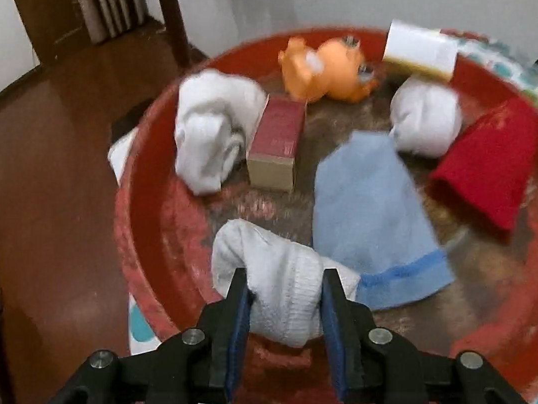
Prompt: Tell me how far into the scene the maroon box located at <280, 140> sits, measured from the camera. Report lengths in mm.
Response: Its depth is about 180 millimeters.

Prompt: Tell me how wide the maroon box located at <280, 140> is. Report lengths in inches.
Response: My estimate is 1.0 inches.

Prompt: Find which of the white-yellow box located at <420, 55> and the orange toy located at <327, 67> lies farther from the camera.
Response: That would be the orange toy.

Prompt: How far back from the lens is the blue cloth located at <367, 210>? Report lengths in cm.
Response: Maybe 14.3 centimeters.

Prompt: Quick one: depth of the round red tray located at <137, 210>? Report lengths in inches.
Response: About 6.0 inches.

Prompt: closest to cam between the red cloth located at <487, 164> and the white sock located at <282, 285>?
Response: Closer: the white sock

